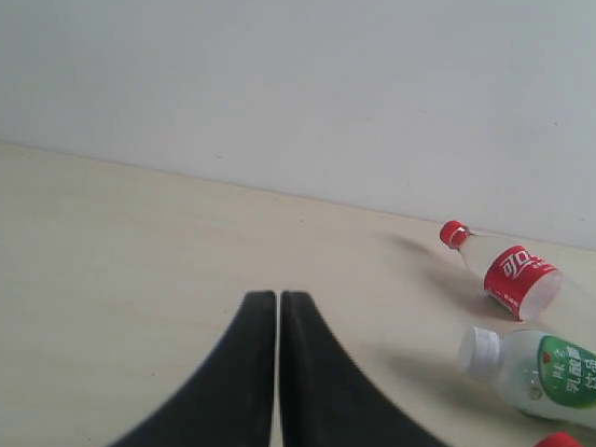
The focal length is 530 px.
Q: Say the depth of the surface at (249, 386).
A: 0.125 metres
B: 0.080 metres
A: B
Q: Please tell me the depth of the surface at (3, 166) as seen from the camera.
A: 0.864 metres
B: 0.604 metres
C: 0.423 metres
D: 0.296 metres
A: B
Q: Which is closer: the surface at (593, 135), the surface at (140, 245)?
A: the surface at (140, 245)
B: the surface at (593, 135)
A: A
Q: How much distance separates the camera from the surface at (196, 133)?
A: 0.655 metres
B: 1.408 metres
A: A
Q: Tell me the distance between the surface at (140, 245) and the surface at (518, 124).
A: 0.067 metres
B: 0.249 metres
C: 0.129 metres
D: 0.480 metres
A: D
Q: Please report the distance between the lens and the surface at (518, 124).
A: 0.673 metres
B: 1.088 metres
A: A
